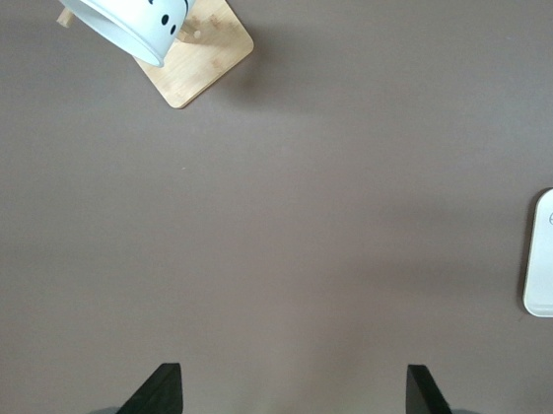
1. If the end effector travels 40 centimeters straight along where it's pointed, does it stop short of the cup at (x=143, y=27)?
no
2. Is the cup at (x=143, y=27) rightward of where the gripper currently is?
no
